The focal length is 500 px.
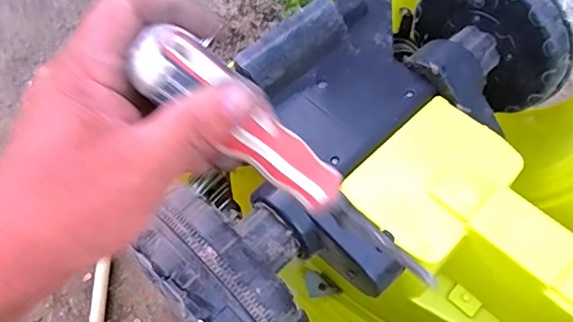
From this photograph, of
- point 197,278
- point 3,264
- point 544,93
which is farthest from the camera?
point 544,93

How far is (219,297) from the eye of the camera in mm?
321

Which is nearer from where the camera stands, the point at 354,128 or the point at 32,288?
the point at 32,288

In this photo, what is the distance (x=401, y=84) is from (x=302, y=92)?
96 mm

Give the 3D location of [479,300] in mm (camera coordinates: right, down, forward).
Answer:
(172, 124, 445)

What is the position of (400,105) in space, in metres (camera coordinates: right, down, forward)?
(0.106, -0.052, 0.467)

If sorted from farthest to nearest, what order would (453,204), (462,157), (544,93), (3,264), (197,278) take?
(544,93), (462,157), (453,204), (197,278), (3,264)

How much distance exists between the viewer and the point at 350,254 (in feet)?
1.286

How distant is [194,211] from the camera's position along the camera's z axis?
353 mm

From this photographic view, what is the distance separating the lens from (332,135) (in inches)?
17.75

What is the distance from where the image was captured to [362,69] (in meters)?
0.493

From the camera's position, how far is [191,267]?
1.072ft

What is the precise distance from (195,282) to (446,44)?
0.344 m

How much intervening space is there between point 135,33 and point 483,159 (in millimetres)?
337

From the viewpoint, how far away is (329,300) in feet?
1.766

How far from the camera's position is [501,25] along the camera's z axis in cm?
49.1

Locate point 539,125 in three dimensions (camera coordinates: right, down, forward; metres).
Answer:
(0.277, -0.039, 0.545)

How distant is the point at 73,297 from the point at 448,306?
24.23 inches

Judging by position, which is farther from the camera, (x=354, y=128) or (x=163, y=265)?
(x=354, y=128)

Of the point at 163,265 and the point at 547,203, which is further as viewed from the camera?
the point at 547,203

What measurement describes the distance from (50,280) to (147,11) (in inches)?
4.84

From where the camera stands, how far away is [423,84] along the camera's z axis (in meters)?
0.478

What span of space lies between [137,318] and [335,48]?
0.551 metres
